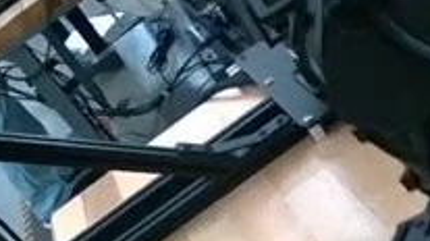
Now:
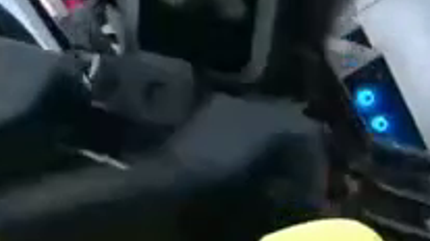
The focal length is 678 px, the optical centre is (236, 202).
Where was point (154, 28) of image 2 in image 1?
moved
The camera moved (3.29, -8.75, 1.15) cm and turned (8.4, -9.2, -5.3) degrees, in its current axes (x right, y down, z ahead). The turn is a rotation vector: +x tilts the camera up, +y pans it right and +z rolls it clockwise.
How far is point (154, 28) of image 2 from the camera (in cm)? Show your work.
Match in image 1: it moved, so can't triangulate
Depth ≈ 19.8 cm
